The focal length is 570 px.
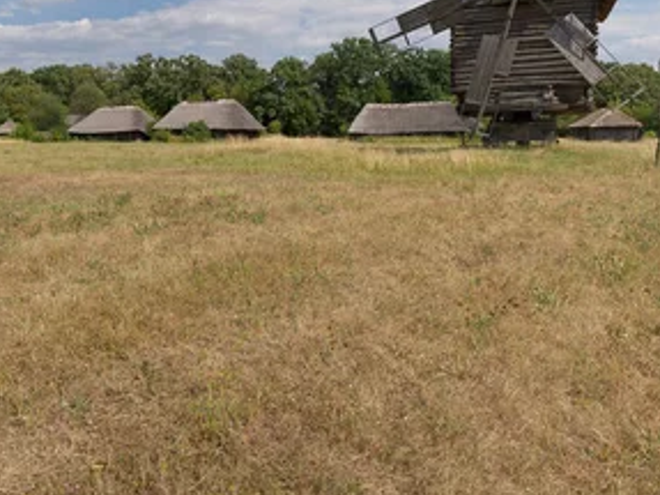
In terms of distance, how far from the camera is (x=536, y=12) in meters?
20.3

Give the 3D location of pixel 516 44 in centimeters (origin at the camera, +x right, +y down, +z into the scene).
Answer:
(610, -696, 2062)

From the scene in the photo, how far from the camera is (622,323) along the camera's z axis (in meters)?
5.85

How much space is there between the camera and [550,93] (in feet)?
69.3

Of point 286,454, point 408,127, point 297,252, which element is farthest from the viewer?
point 408,127

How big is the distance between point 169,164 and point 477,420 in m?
19.4

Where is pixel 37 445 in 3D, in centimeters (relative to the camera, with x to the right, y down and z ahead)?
(-177, 120, 331)

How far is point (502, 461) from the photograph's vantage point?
367 centimetres

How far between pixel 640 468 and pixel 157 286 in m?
4.22

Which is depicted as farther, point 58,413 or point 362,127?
point 362,127

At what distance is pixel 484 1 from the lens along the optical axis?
20663 mm

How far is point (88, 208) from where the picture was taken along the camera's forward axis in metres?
10.8

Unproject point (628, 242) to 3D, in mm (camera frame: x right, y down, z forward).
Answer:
(3898, -121, 8762)

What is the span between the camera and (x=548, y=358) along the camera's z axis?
4996mm

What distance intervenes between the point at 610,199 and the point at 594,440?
9.31m

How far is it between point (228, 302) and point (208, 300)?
0.69 ft

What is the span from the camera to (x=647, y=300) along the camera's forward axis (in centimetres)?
651

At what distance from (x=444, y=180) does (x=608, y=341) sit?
9.33m

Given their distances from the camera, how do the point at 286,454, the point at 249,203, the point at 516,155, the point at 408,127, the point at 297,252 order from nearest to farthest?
the point at 286,454, the point at 297,252, the point at 249,203, the point at 516,155, the point at 408,127

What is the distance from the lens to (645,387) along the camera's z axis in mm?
4690

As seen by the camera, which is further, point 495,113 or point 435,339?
point 495,113

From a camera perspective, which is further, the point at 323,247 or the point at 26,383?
the point at 323,247

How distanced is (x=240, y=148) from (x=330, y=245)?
20.3m
